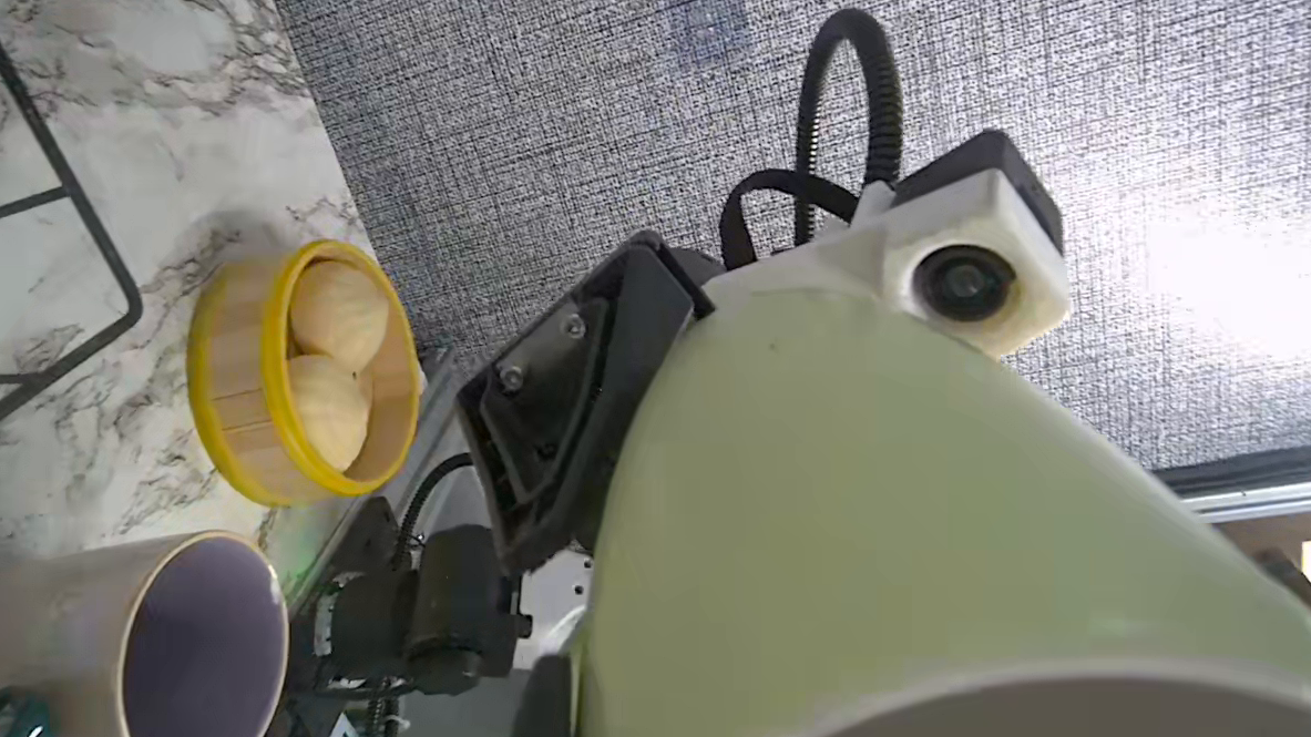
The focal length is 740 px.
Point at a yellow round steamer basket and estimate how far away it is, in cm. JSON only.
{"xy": [251, 430], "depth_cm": 43.6}
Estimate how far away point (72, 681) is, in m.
0.25
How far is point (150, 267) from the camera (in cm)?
43.6
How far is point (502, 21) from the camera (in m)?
0.65
